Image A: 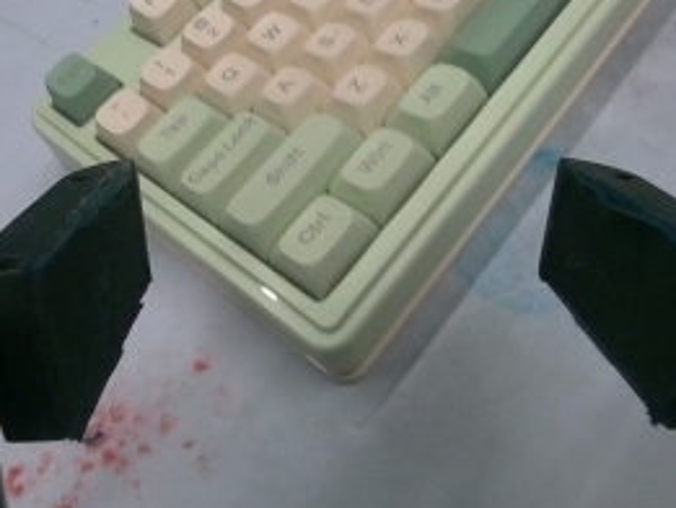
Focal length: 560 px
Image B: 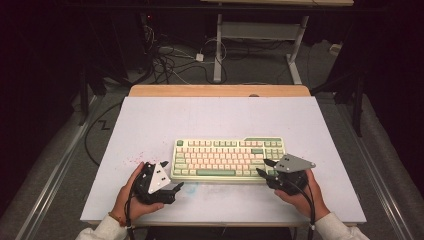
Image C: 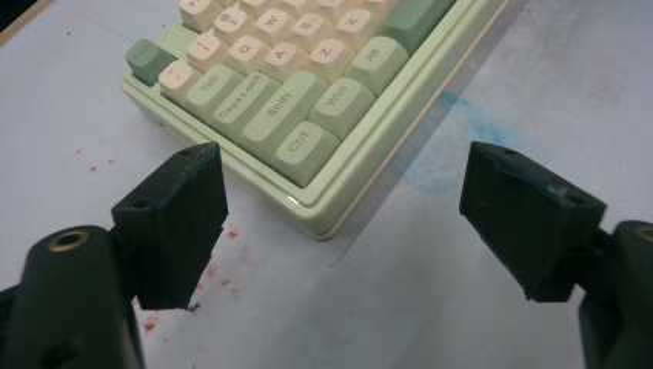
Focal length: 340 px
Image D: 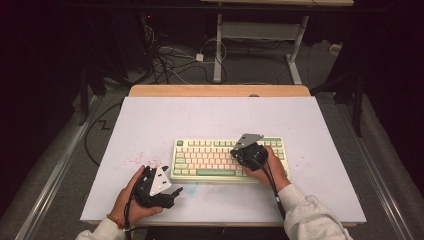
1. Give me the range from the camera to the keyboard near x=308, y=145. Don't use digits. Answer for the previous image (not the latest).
Twelve centimetres.
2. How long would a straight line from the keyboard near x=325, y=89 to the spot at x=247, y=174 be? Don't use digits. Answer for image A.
Three centimetres.
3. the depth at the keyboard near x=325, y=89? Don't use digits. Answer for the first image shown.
Sixteen centimetres.
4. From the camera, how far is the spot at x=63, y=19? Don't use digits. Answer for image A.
Twenty-six centimetres.
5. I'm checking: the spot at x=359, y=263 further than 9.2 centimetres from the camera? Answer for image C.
Yep.
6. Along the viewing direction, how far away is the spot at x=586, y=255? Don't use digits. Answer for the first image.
Ten centimetres.
